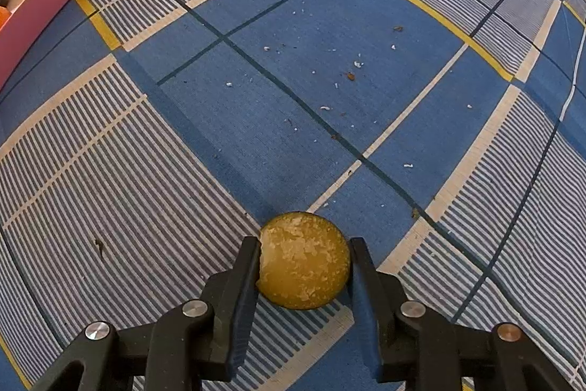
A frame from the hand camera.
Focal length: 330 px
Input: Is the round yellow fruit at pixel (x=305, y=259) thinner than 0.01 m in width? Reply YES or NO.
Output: NO
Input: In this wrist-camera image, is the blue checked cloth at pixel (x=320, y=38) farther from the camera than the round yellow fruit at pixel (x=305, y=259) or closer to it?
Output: Farther
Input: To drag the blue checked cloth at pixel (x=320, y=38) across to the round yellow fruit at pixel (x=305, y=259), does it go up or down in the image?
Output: Down
